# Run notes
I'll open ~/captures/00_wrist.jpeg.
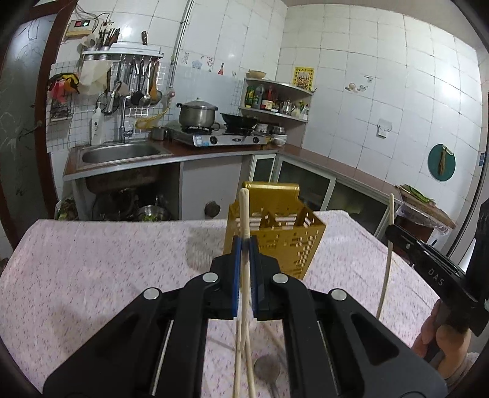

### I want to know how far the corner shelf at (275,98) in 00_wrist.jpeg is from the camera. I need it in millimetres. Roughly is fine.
1819 mm.

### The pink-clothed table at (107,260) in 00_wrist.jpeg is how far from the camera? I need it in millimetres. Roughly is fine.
274 mm.

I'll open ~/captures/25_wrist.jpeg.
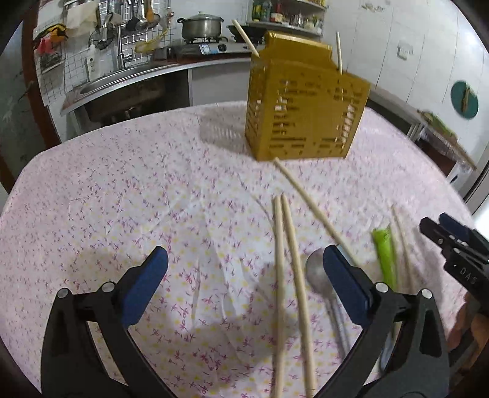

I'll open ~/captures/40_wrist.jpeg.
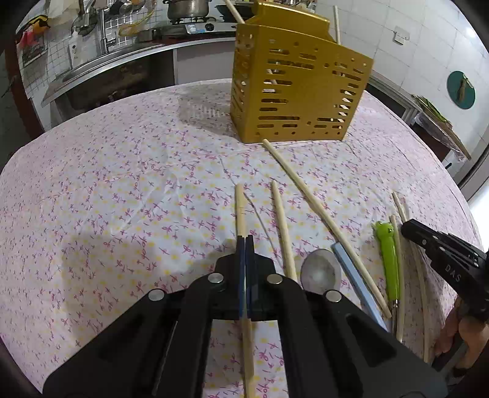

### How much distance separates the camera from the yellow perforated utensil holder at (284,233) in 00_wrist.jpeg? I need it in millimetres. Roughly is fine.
269 mm.

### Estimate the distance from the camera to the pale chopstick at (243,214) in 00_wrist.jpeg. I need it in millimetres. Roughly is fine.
130 mm.

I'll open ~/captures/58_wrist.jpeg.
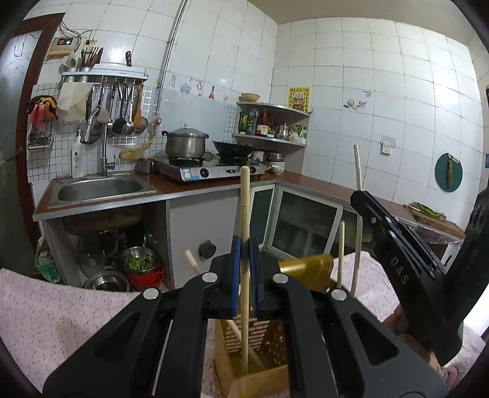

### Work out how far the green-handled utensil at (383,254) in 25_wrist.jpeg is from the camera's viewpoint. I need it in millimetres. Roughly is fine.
151 mm.

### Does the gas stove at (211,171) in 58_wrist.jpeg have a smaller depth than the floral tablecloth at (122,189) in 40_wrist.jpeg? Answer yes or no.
No.

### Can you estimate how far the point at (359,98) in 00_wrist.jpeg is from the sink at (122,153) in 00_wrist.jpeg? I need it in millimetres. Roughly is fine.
2034 mm.

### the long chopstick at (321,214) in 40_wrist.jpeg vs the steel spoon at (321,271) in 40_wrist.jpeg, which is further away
The long chopstick.

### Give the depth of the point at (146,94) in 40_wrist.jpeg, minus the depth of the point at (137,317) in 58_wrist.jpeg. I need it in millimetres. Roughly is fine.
214 mm.

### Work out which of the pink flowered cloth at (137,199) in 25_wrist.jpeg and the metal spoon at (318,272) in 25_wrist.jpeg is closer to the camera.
The metal spoon.

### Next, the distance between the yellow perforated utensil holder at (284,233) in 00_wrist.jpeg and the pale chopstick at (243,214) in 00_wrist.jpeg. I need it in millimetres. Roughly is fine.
157 mm.

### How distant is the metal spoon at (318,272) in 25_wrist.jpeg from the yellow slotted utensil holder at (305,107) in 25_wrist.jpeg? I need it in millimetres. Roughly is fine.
175 mm.

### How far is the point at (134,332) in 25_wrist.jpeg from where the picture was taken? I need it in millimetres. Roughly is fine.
98 mm.

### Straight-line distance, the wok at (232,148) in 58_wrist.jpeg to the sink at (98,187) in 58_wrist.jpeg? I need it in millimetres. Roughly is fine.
908 mm.

